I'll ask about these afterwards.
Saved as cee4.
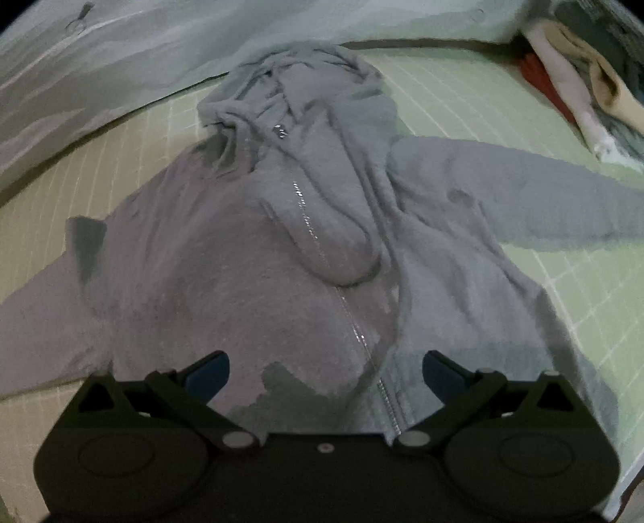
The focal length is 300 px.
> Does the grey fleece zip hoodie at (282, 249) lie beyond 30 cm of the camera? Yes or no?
No
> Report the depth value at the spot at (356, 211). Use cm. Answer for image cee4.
22.4 cm
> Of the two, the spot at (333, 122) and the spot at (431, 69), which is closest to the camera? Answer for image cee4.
The spot at (333, 122)
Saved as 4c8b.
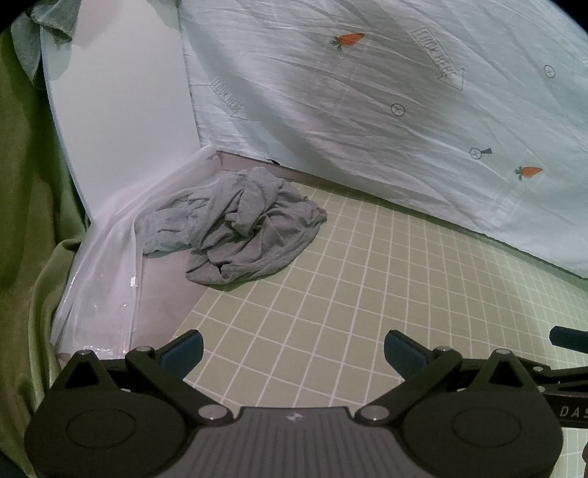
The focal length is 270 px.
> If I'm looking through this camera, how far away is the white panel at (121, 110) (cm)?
42.8 cm
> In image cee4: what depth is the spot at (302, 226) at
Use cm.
22.8 cm
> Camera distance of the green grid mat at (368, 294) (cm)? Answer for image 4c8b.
39.3 cm
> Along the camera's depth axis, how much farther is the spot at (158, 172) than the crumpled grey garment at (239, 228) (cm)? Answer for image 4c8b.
13.7 cm
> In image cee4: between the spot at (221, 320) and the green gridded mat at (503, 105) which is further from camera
The green gridded mat at (503, 105)
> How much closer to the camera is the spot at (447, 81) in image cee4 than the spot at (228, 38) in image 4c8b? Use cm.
13.7 cm
